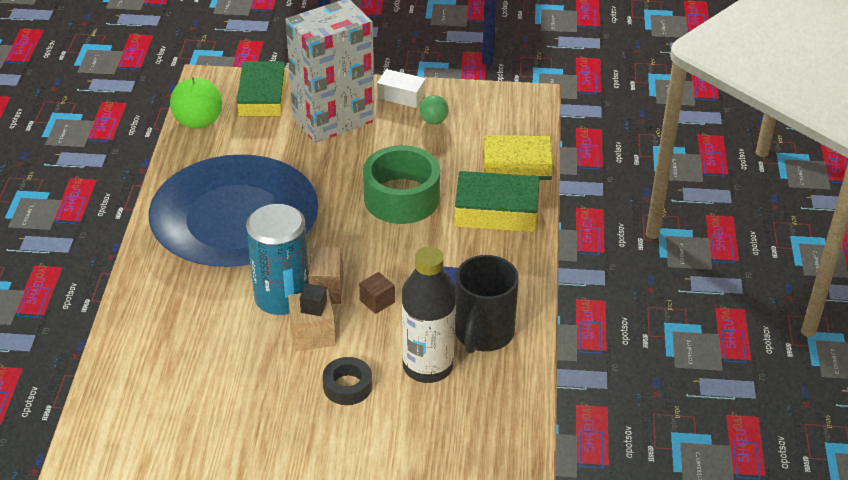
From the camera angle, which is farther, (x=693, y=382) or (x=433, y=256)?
(x=693, y=382)

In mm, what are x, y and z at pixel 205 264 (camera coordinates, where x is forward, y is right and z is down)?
(1642, -260, 29)

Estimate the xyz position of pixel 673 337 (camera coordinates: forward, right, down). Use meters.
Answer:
(2.621, 0.474, 0.185)

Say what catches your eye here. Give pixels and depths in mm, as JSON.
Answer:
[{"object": "block", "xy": [313, 299], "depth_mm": 1528}, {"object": "sponge", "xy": [261, 89], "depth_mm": 1879}]

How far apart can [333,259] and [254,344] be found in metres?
0.135

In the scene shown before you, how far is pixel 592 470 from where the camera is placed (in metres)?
2.390

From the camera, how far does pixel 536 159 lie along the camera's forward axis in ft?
5.807

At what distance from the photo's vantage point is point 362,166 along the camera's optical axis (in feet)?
5.918

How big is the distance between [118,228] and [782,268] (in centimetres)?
134.9

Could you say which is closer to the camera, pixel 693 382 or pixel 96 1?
pixel 693 382

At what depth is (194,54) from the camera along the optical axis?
328.4 centimetres

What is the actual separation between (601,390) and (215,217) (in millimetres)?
1036

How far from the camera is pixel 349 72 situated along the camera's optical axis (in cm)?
179.3

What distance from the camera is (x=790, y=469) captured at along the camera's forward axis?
2.394m

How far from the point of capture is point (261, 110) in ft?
6.138

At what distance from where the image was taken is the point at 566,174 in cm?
296.9

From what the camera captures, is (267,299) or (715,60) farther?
(715,60)

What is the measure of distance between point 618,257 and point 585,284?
0.350 feet
